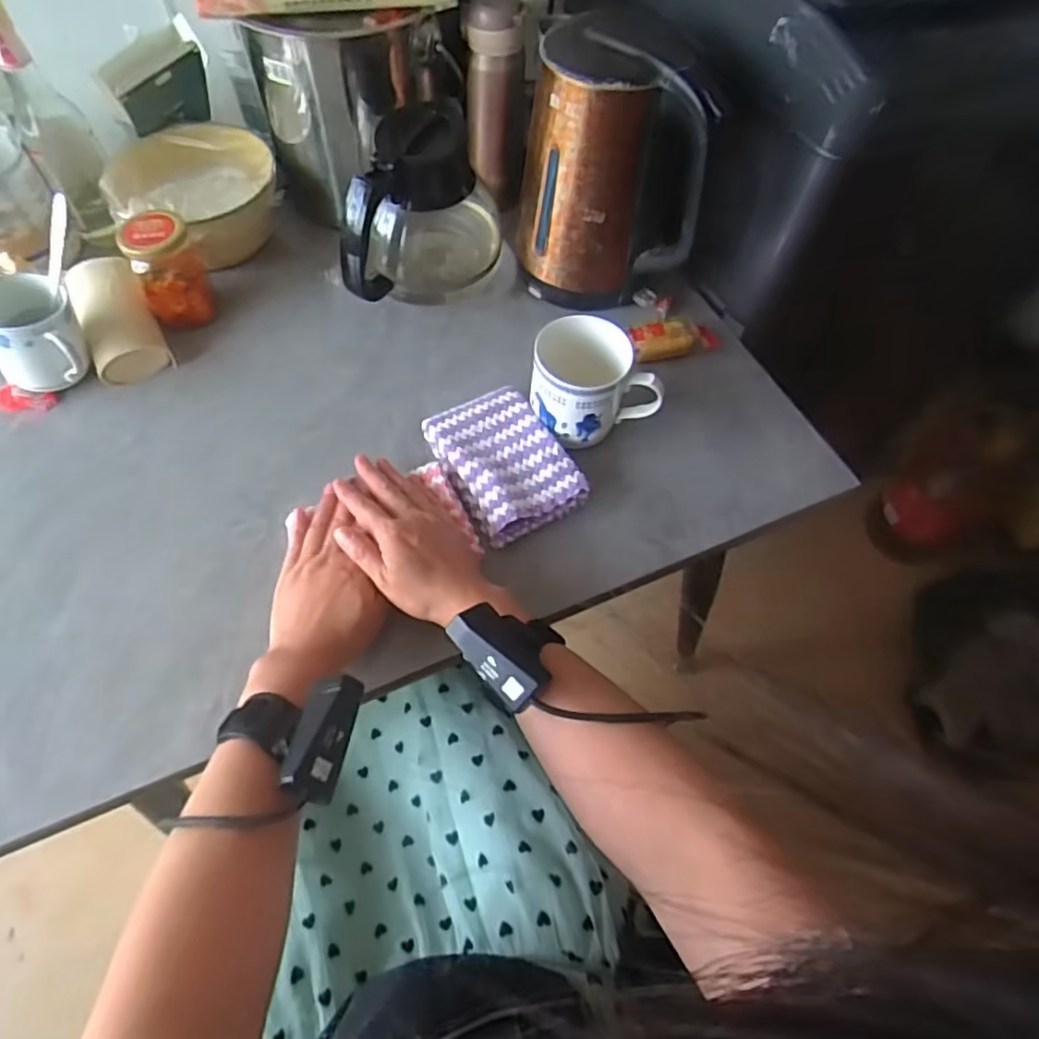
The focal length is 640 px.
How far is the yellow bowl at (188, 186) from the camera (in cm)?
71.3
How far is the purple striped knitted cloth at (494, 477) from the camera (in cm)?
58.5
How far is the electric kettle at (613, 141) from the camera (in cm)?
62.5
